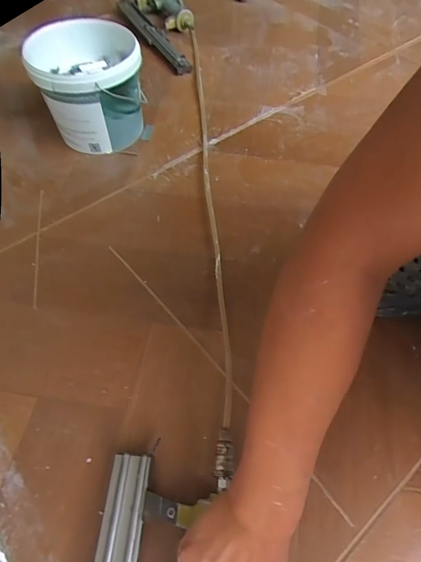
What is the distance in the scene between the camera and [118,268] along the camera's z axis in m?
0.547

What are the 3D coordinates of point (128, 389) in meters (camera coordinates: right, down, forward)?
(-0.106, 0.141, 0.452)

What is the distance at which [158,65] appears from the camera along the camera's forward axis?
2.695 feet

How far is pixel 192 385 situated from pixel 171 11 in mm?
961

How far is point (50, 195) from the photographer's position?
0.618 metres

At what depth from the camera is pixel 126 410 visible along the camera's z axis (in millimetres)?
439

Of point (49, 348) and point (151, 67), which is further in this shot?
point (151, 67)

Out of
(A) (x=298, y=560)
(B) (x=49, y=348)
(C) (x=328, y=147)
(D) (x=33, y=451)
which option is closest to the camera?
(A) (x=298, y=560)

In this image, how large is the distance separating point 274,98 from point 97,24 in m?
0.382

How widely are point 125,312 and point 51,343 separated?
108 millimetres

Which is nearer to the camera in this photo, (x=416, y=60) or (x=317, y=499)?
(x=317, y=499)

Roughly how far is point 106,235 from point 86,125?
0.209 metres

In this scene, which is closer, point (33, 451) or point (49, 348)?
point (33, 451)

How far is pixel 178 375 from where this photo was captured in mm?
456

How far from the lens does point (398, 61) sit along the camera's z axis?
85.1cm

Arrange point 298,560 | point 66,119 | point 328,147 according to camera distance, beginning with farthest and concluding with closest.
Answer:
point 328,147, point 66,119, point 298,560

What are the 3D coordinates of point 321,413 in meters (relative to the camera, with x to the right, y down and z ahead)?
(0.086, 0.103, 0.270)

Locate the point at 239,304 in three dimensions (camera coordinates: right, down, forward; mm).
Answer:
(43, 35, 511)

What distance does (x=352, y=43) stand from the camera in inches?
35.79

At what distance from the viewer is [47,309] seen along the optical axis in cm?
50.8

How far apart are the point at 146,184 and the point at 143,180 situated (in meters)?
0.011

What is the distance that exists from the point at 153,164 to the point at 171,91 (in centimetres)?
23.2

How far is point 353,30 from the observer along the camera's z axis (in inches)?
36.98
